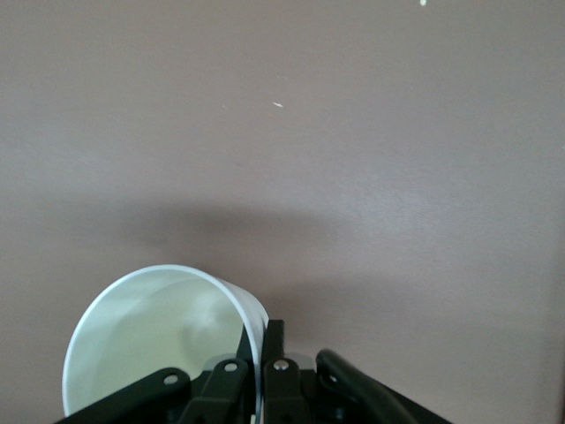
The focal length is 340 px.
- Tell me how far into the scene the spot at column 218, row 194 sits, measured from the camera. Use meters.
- The depth is 0.250 m.
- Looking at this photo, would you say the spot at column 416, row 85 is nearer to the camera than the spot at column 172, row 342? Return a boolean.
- false
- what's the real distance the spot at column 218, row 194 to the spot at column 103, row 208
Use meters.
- Somewhere around 0.089 m.
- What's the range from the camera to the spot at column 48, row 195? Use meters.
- Maybe 0.259 m.
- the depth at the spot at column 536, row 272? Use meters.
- Around 0.234 m.
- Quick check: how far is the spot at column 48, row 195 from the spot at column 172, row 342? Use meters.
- Straight line: 0.165 m.
